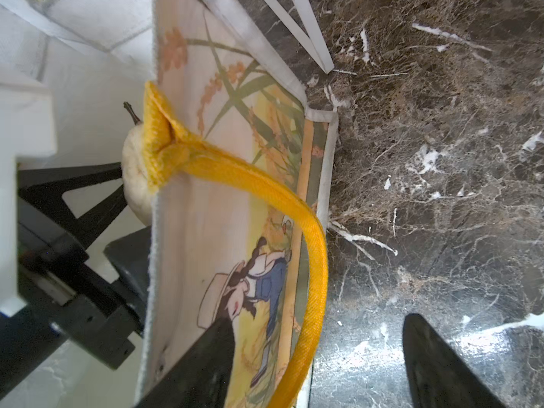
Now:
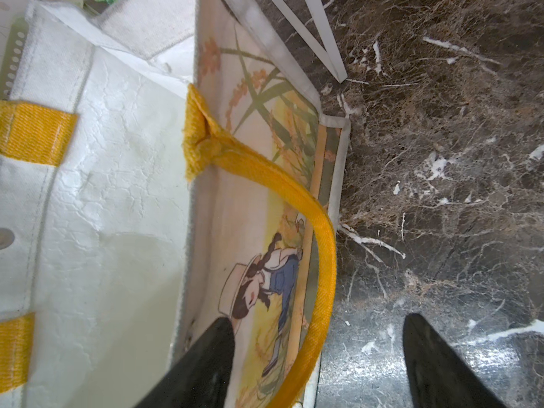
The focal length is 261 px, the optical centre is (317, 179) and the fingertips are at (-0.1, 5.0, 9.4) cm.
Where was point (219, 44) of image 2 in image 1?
[184, 34]
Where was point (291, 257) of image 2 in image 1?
[278, 260]
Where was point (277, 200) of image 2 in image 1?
[261, 204]
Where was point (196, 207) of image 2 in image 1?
[162, 223]
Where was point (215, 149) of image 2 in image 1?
[183, 156]
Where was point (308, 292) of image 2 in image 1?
[298, 293]
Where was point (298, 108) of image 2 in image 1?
[281, 103]
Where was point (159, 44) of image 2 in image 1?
[119, 34]
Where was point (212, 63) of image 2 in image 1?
[176, 56]
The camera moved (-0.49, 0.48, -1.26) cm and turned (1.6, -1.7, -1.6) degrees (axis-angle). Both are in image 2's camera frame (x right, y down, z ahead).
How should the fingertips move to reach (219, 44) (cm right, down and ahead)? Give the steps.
Match in image 1: (184, 34)
Lens distortion: small
Without the rotation = (184, 34) rotated by (-1.6, 1.7, 1.6) degrees = (199, 42)
Parallax in x = 199 - 219 = -20 px
Pixels from centre = 199 - 317 = -118 px
Depth = (focal length * move right - pixels from centre * move ahead) / parallax = (261 * (-0.49) - (-118) * (-1.26)) / (-20) = (-127.89 - 148.68) / (-20) = -276.57 / (-20) = 13.8 cm
Right of the camera ~ -5.2 cm
Down from the camera ~ -6.7 cm
From the fingertips = (right, down, depth) - fingertips = (-5.2, -6.7, 13.8) - (-0.1, 5.0, 9.4) = (-5.1, -11.7, 4.4) cm
Between the fingers? no
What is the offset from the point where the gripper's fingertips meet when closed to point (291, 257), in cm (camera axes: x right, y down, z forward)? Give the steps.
Match in image 1: (278, 260)
Lens distortion: small
Without the rotation = (278, 260) rotated by (-1.6, 1.7, 1.6) degrees = (283, 267)
Parallax in y = 267 - 257 = 10 px
Pixels from centre = 267 - 179 = 88 px
Depth = (focal length * move down - pixels from centre * move ahead) / parallax = (261 * 0.48 - 88 * (-1.26)) / 10 = (125.28 - (-110.88)) / 10 = 236.16 / 10 = 23.6 cm
Right of the camera ~ -2.3 cm
Down from the camera ~ 6.5 cm
From the fingertips = (right, down, depth) - fingertips = (-2.3, 6.5, 23.6) - (-0.1, 5.0, 9.4) = (-2.2, 1.5, 14.2) cm
Between the fingers? no
